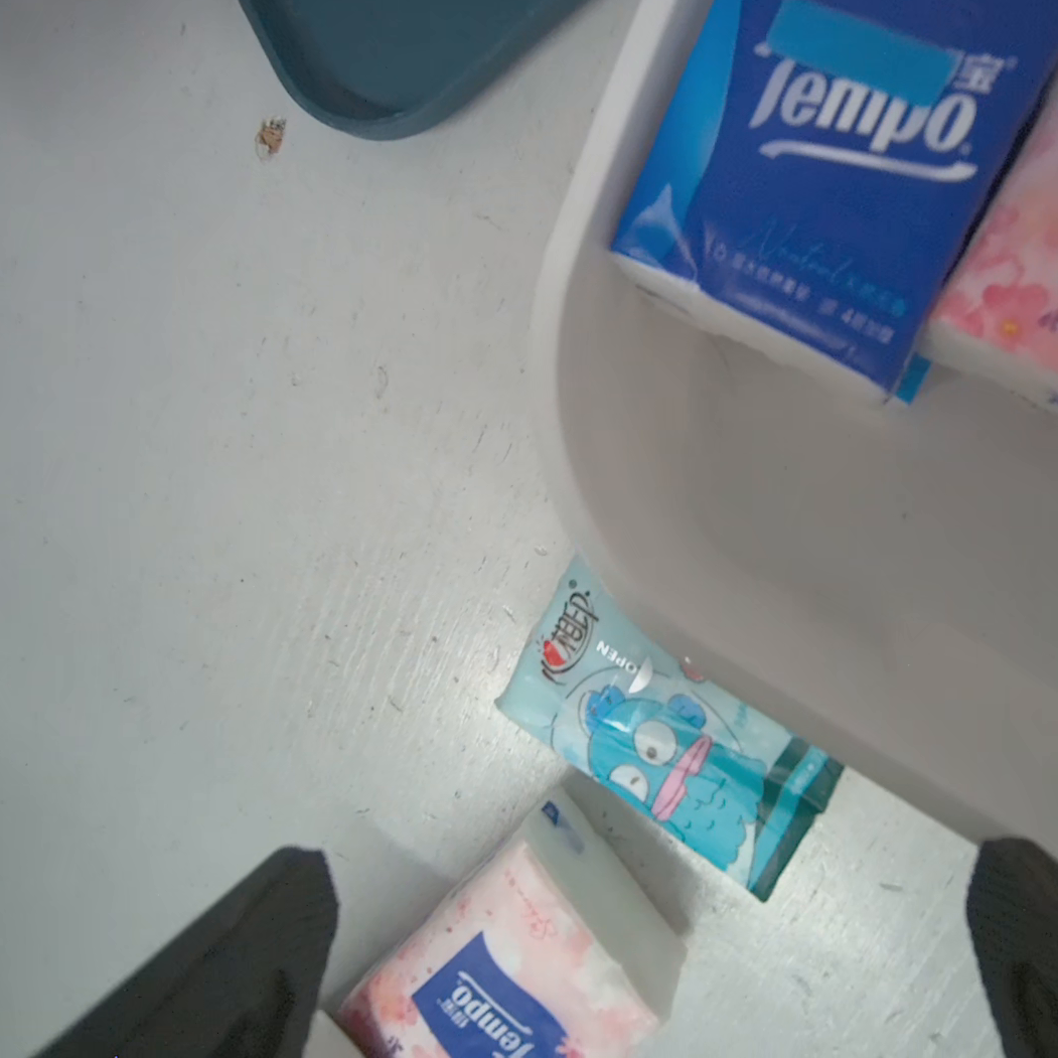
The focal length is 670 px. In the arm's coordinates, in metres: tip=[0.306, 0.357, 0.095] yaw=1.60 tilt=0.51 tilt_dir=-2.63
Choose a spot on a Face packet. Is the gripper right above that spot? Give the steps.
Face packet: pixel (649, 728)
Where the gripper would land: (682, 714)
Gap right in the image ≈ -0.007 m
Gap up in the image ≈ -0.006 m
Image right, in the arm's axes = (cos(yaw), sin(yaw)) = (cos(1.60), sin(1.60)) = (-0.029, 1.000)
Image up, in the arm's axes = (-sin(yaw), cos(yaw)) = (-1.000, -0.029)
Move = gap right × image right + gap up × image up = -0.007 × (-0.029, 1.000) + (-0.006) × (-1.000, -0.029) = (0.006, -0.007) m
Goal = tip + move = (0.306, 0.357) + (0.006, -0.007) = (0.312, 0.350) m
Length of the move = √(0.006² + (-0.007)²) = 0.009 m
Lined up (within 0.02 m)? 0.009 < 0.02, so yes
